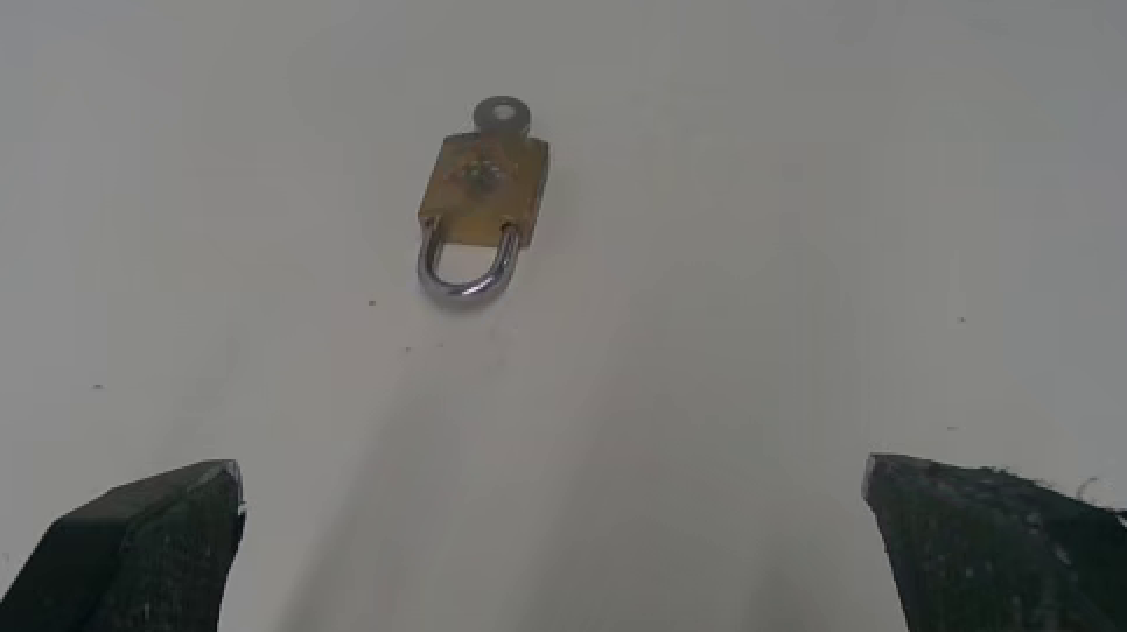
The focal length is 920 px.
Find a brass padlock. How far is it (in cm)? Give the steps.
Position in the image: (488, 180)
Opposite edges: (427, 187), (536, 214)
Span in pixels = √((536 - 427)² + (214 - 187)²) = 112 px
Physical span ≈ 2.3 cm
Distance from the camera = focal length × physical span / span in pixels = 920 × 2.3 / 112 = 18.9 cm
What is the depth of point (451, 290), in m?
0.184
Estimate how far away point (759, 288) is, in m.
0.172
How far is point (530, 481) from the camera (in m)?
0.162
